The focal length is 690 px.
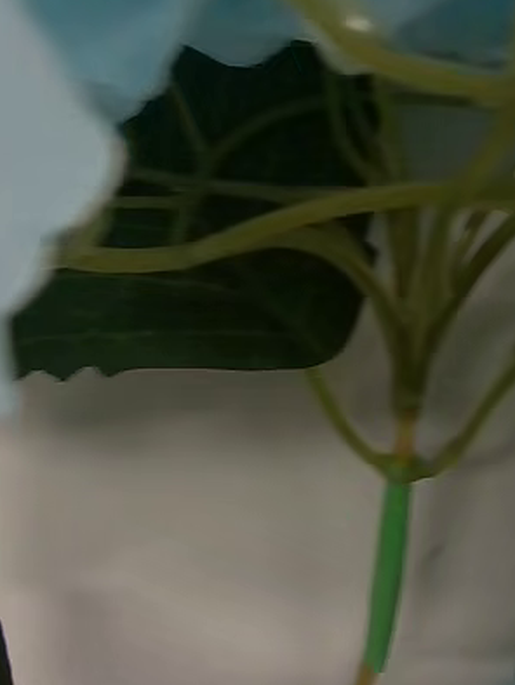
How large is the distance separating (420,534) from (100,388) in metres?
0.058

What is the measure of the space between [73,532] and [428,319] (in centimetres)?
7.0

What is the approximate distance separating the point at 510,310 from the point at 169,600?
7.5cm

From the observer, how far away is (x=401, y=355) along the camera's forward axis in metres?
0.102

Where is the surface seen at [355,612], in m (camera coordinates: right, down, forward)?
(0.017, 0.045, 0.116)

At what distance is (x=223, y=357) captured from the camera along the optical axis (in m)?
0.087

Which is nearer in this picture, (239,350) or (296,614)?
(239,350)

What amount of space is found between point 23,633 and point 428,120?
11.0 cm

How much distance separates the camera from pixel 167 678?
0.124 metres

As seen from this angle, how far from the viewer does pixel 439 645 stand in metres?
0.115

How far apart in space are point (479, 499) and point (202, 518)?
45 mm

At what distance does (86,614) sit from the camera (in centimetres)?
12.4

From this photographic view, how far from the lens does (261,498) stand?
0.114 m

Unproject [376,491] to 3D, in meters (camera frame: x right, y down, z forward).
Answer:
(0.019, 0.024, 0.111)

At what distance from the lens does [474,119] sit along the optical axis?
0.096m

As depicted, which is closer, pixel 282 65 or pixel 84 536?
pixel 282 65

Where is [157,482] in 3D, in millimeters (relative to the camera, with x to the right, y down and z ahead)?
(-16, 23, 117)

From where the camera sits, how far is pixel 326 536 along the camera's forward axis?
11.4 centimetres

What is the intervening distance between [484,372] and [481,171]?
0.032m

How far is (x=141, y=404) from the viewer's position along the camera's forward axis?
0.114 metres

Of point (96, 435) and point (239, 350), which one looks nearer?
point (239, 350)
